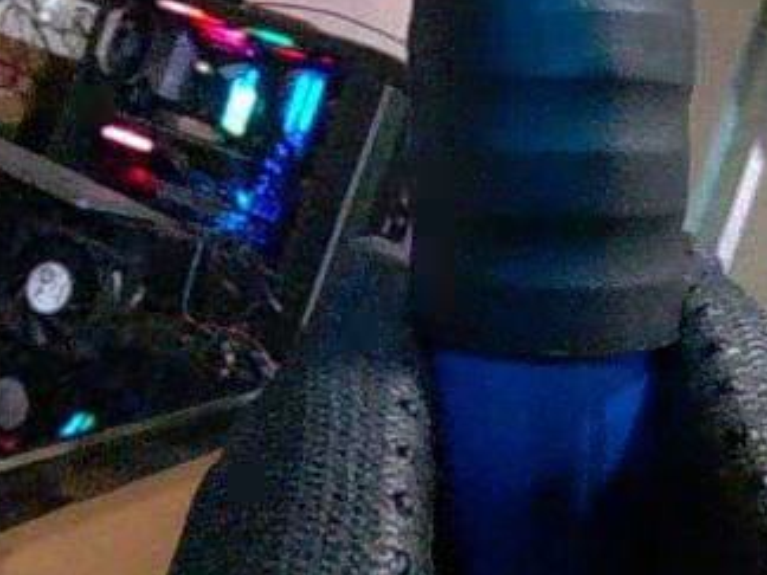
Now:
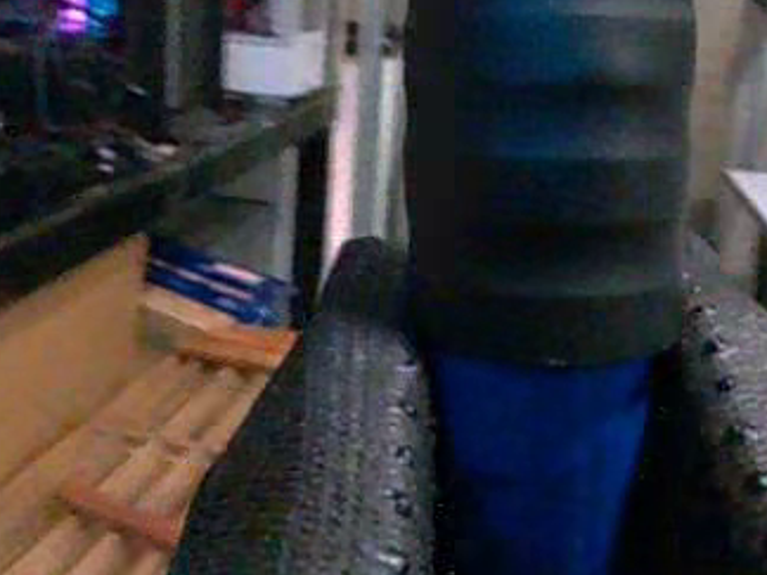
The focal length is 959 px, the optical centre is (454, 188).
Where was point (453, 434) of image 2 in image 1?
on the gripper
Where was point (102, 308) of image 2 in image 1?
[175, 511]
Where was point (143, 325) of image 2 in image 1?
hidden
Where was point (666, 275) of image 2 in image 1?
on the gripper
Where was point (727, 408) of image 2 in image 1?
on the gripper
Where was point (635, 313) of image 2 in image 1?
on the gripper
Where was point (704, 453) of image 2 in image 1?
on the gripper
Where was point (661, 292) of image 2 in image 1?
on the gripper
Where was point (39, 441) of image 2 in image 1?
out of view
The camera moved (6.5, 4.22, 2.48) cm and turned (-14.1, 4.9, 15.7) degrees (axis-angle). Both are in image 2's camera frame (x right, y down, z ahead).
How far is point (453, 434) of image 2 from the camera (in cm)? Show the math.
In image 1: it moves with the camera, so can't triangulate
Depth ≈ 7.1 cm
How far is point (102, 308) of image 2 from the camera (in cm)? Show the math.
In image 1: (175, 511)
Lens distortion: small
Corrected for the turn = (175, 511) rotated by (14.1, -4.9, -15.7) degrees = (168, 342)
Parallax in x = 168 - 102 = 66 px
Pixels from centre = 168 - 454 = -286 px
Depth = (focal length × move right - pixels from centre × move ahead) / parallax = (959 × 6.5 - (-286) × 2.48) / 66 = (6233.5 - (-709.28)) / 66 = 6942.78 / 66 = 105.2 cm
